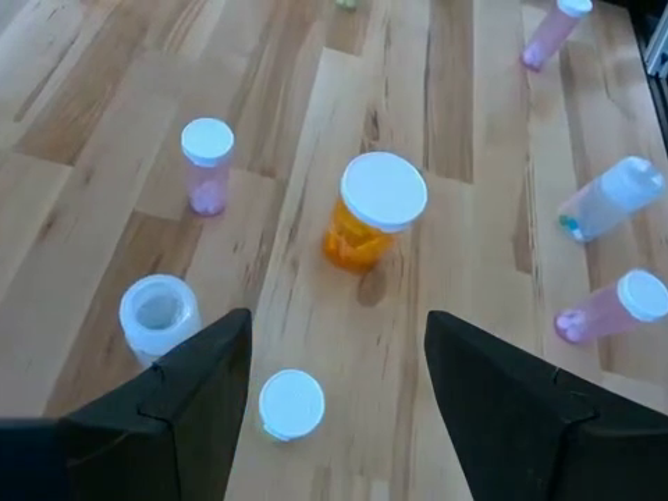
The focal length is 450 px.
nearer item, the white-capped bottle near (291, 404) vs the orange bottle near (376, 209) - the white-capped bottle
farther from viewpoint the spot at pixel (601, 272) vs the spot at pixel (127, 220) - the spot at pixel (601, 272)
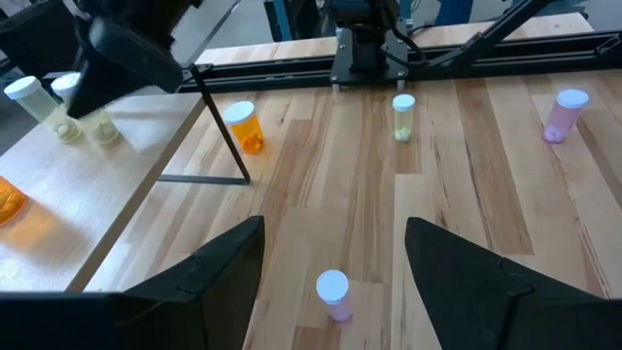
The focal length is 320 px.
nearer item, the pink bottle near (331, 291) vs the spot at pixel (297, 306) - the pink bottle near (331, 291)
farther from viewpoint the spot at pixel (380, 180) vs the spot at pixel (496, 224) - the spot at pixel (380, 180)
